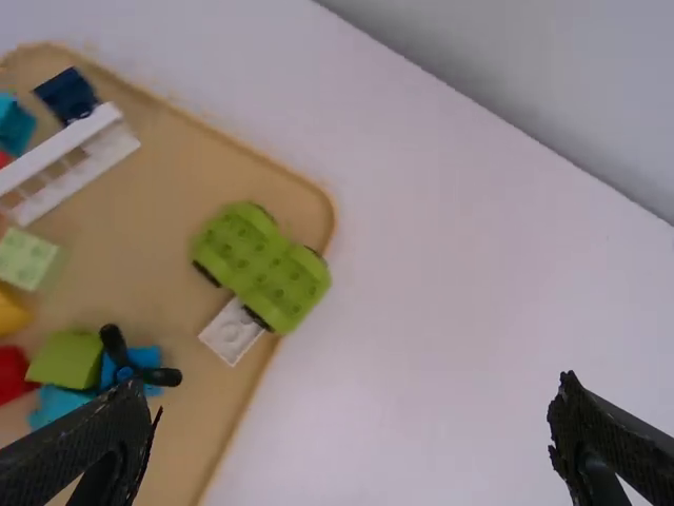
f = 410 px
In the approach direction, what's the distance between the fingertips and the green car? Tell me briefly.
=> About 0.183 m.
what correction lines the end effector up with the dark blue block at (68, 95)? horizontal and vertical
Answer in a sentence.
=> Correction is 0.186 m left and 0.050 m up.
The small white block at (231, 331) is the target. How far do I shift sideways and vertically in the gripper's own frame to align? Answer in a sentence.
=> It's 0.082 m left and 0.103 m down in the gripper's frame.
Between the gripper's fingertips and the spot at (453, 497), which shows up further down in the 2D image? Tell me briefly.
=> The spot at (453, 497) is further down in the 2D image.
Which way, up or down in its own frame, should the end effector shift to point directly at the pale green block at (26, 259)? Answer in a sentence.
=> In the end effector's frame, pointing straight at the pale green block at (26, 259) requires the gripper to move down.
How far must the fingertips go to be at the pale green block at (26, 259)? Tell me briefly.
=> Roughly 0.264 m.
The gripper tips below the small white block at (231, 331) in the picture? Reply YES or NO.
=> YES.
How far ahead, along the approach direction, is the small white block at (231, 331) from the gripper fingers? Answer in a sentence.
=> I'd say 0.169 m.
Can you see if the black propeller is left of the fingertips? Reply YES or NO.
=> YES
